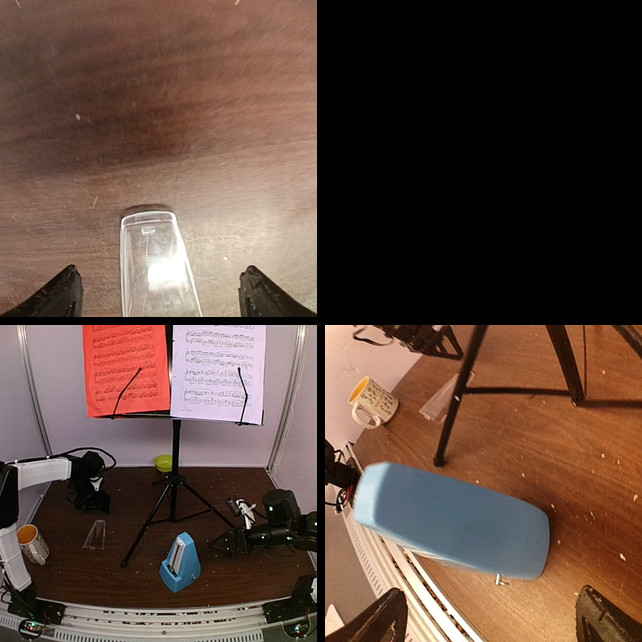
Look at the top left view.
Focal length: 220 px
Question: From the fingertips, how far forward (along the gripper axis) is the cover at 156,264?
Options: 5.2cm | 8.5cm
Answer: 5.2cm

